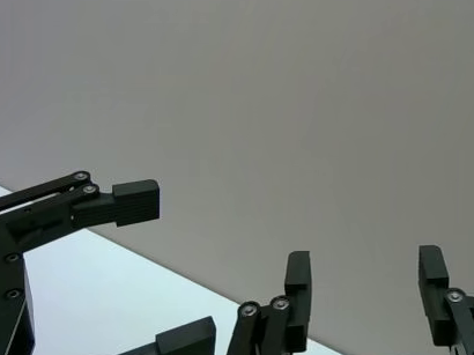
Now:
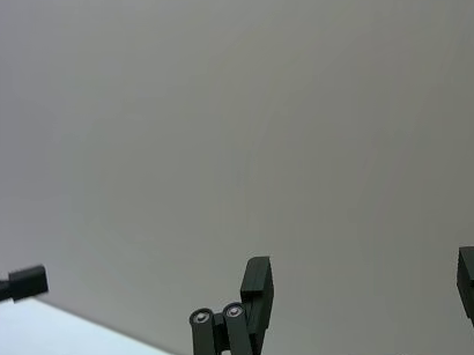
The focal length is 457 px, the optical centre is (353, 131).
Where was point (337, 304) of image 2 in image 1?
out of view
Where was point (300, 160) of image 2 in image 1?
[469, 83]
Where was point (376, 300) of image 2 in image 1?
out of view
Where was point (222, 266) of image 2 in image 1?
[339, 217]
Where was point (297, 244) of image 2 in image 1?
[449, 195]
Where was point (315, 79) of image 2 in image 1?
out of view
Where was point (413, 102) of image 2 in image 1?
out of view
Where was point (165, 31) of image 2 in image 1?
out of view
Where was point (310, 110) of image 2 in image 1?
out of view
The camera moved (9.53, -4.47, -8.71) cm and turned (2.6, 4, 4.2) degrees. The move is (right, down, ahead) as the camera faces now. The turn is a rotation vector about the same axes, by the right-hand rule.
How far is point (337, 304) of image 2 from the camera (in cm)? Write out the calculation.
Match in image 1: out of view, so can't triangulate
Depth by eye ≈ 39.3 cm
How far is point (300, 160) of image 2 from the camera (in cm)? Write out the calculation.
Match in image 1: (469, 83)
Lens distortion: small
Without the rotation = (469, 83) rotated by (-2.6, -4, -4.2) degrees = (432, 97)
Disparity in x = 432 − 300 = 132 px
Pixels from centre = 432 − 353 = 79 px
Depth = (focal length × move right − pixels from centre × move ahead) ÷ disparity = (457 × 9.53 − 79 × (-8.71)) ÷ 132 = (4355.21 − (-688.09)) ÷ 132 = 5043.3 ÷ 132 = 38.2 cm
